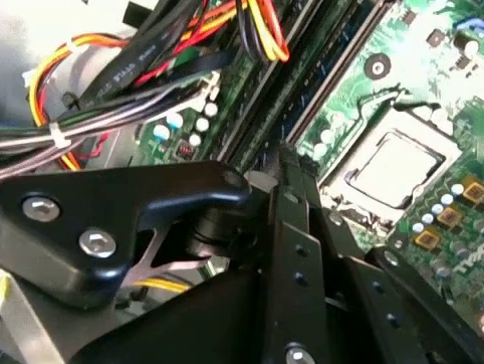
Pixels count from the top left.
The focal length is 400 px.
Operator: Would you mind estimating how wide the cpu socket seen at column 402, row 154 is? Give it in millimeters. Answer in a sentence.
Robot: The cpu socket seen at column 402, row 154 measures 55 millimeters across.
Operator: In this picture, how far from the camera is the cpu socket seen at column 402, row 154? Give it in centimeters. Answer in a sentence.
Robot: From the lens, the cpu socket seen at column 402, row 154 is about 19.4 centimeters away.
